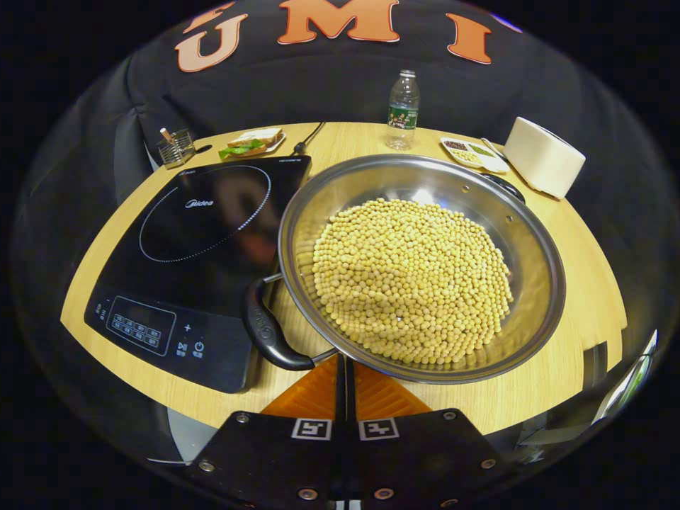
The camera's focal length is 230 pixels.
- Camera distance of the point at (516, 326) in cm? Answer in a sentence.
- The picture puts the point at (516, 326) at a depth of 15.3 centimeters.
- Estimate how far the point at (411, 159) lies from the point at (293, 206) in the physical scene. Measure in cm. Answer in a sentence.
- The actual distance between the point at (293, 206) and the point at (411, 159) is close to 16.1 centimeters.
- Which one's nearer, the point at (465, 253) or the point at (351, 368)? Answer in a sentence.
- Between the point at (351, 368) and the point at (465, 253), the nearer to the camera turns out to be the point at (351, 368).
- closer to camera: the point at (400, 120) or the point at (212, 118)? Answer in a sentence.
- Between the point at (400, 120) and the point at (212, 118), the one more in the foreground is the point at (400, 120).
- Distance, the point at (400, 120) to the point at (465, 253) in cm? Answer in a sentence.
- Measured in 3D, the distance from the point at (400, 120) to the point at (465, 253) is 33.2 centimeters.
